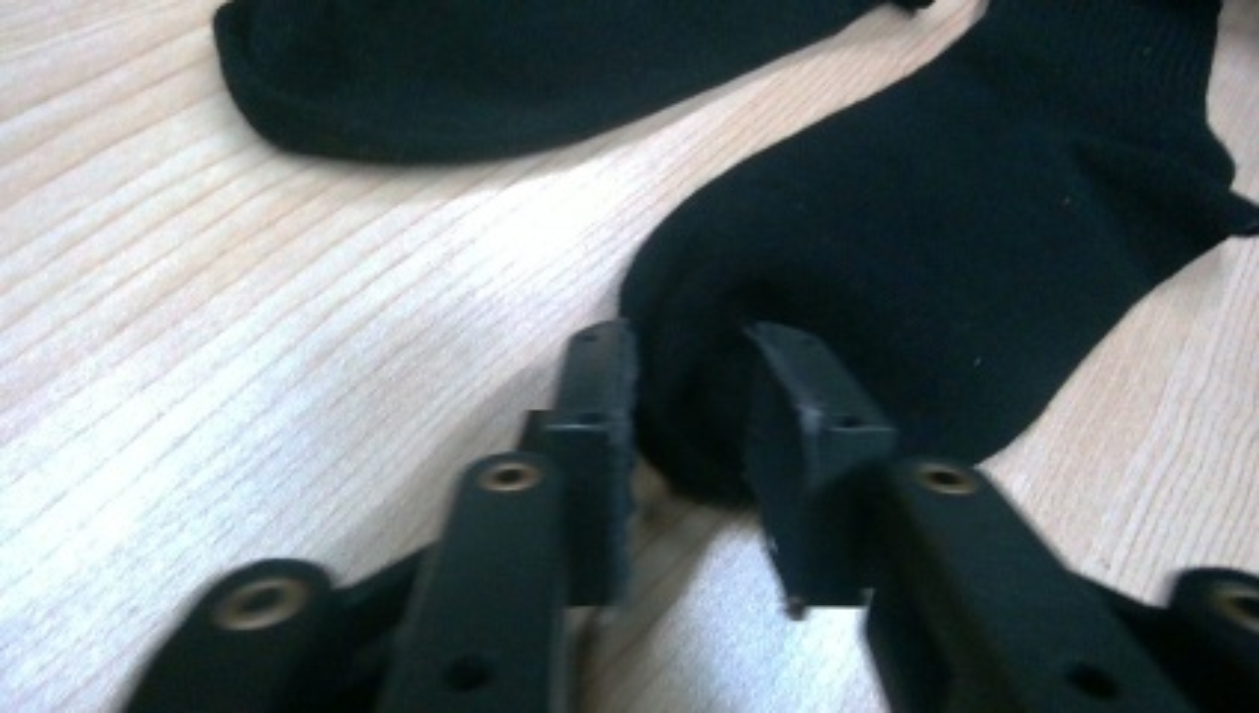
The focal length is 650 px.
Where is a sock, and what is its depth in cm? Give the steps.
Pixel: (951, 230)
Endpoints: (854, 109), (1044, 403)
Apparent size = √((1044 − 854)² + (403 − 109)²) = 350 px
Actual size ≈ 8.2 cm
Distance = focal length × actual size / apparent size = 650 × 8.2 / 350 = 15.2 cm
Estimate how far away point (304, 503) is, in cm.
9.6
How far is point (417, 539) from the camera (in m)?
0.10
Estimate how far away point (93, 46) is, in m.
0.12
